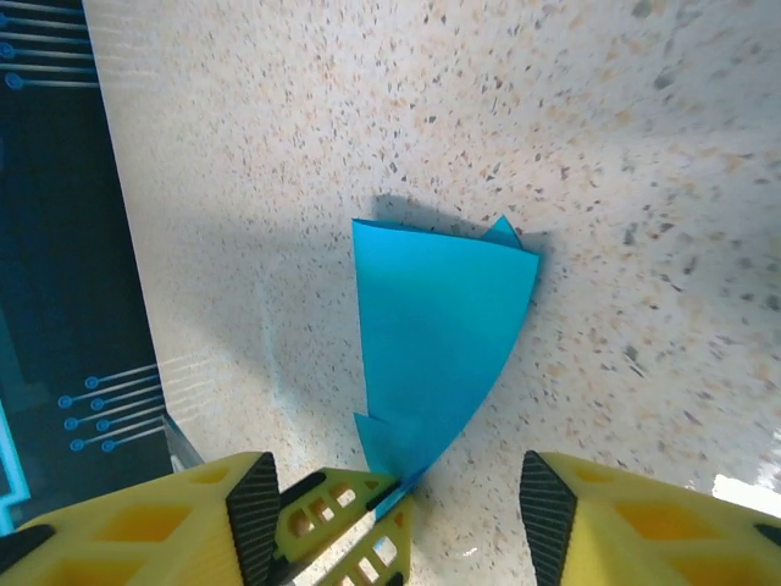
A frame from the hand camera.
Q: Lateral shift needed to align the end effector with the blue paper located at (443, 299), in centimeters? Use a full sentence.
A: The arm's lateral step to align the jaws with the blue paper located at (443, 299) is 1.8 centimeters right.
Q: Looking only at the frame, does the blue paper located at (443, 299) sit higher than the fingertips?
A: Yes.
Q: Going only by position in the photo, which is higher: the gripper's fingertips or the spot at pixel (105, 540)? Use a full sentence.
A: The gripper's fingertips are higher in the photo.
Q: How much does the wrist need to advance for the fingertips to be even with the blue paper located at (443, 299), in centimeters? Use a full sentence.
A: Along the tool axis, the blue paper located at (443, 299) sits beyond the tool tip by 9.5 centimeters.
